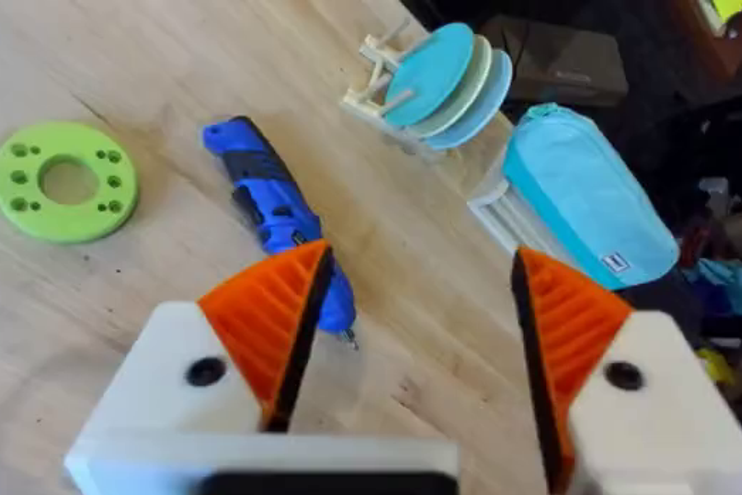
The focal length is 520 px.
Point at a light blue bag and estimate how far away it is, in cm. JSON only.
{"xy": [563, 168], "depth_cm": 52.3}
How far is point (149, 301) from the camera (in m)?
0.407
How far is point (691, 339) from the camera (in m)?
0.674
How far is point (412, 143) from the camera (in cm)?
56.2
